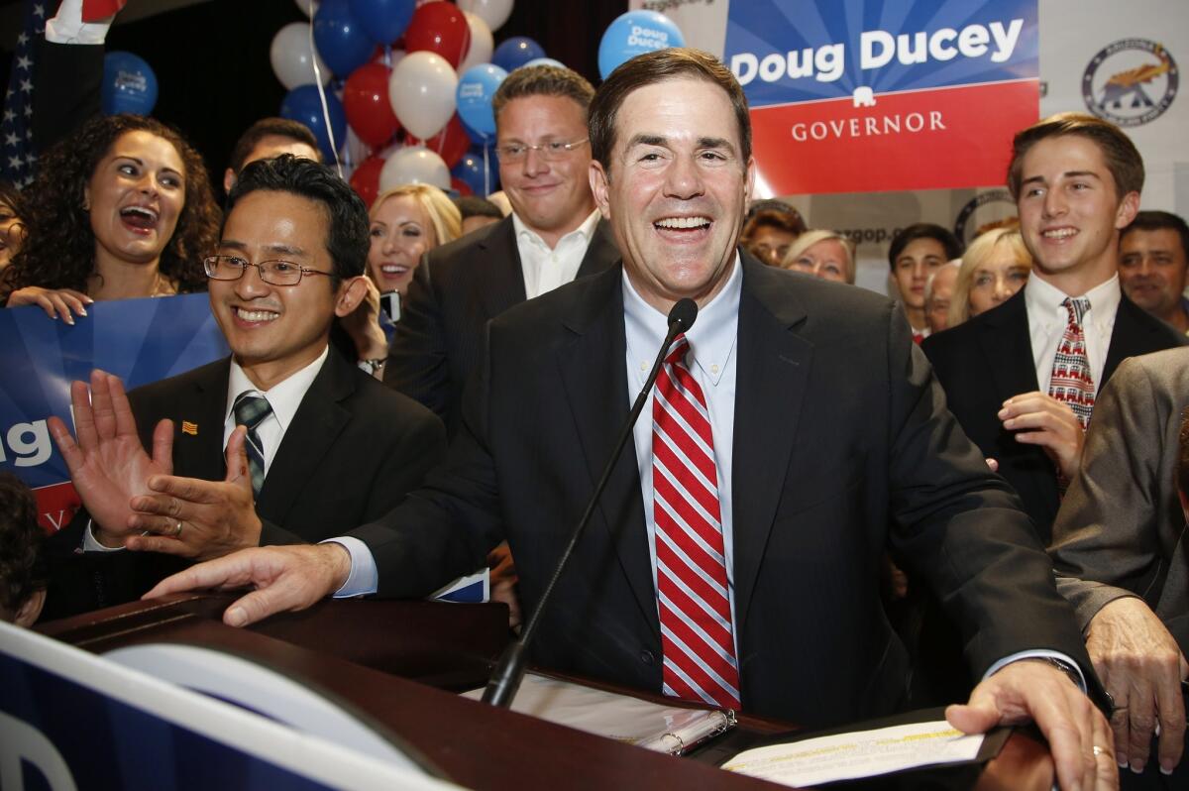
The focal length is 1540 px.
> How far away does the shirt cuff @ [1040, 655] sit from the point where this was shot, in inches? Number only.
54.5
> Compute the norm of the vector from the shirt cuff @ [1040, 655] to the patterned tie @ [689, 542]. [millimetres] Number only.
438
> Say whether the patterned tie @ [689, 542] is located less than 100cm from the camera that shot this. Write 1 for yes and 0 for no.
0
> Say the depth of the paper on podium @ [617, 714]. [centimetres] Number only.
138.9
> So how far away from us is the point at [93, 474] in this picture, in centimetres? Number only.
174.8
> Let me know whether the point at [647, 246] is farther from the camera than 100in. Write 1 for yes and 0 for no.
0
